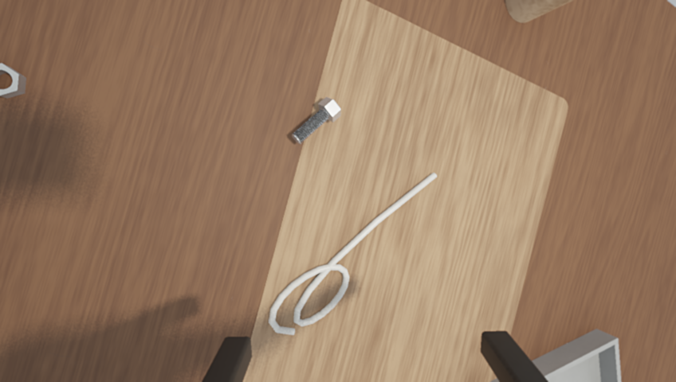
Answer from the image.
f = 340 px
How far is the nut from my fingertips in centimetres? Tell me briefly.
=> approx 19.7 cm
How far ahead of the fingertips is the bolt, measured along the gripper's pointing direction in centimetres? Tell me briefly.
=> It's 8.1 cm.
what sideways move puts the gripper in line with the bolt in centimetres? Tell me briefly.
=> I'd say 2.3 cm to the left.
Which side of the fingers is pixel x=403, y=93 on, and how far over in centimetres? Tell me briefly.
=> 3.3 cm to the right, roughly.
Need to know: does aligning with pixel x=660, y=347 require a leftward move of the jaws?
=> No
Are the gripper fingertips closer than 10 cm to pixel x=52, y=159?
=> No
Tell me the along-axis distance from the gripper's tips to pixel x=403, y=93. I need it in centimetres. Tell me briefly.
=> 11.2 cm from the fingertips.
